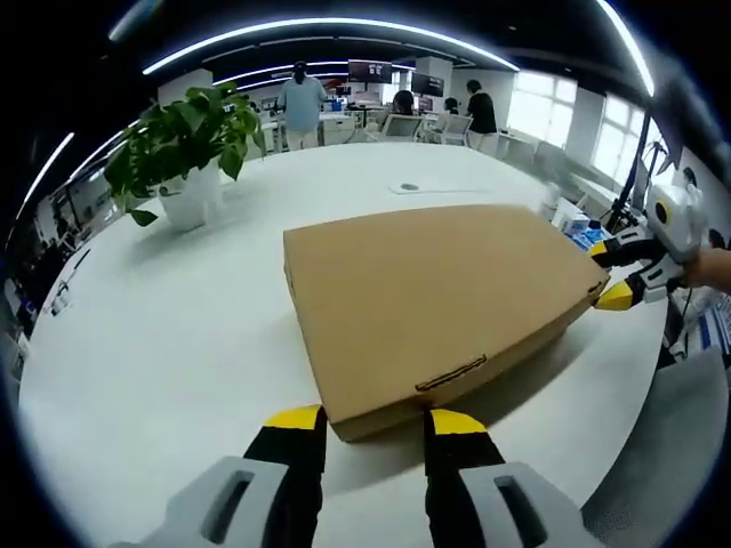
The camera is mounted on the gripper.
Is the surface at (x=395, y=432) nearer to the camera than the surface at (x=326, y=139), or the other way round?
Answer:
It's the surface at (x=395, y=432).
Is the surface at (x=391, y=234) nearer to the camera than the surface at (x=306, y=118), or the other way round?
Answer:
It's the surface at (x=391, y=234).
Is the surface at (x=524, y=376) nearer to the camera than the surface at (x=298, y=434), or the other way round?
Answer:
It's the surface at (x=298, y=434).
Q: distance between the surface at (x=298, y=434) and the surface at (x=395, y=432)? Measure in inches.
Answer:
It's about 4.3 inches.
